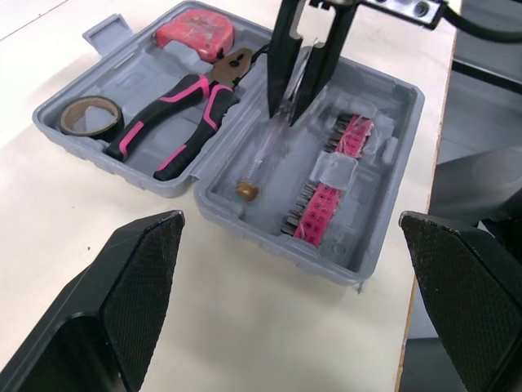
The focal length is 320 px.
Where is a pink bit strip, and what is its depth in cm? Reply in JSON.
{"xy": [176, 153], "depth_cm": 21.7}
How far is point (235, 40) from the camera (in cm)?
30.9
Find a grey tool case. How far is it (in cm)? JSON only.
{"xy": [134, 71], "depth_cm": 26.8}
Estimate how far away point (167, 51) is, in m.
0.281
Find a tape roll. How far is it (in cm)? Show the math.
Position in the image: (73, 112)
Opposite edges: (62, 111), (123, 122)
Apparent size = √((123 − 62)² + (122 − 111)²) = 62 px
True size ≈ 4.4 cm
Distance = focal length × true size ÷ apparent size = 320 × 4.4 ÷ 62 = 22.7 cm
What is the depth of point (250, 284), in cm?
19.1
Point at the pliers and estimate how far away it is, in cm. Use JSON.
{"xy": [216, 85], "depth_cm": 25.8}
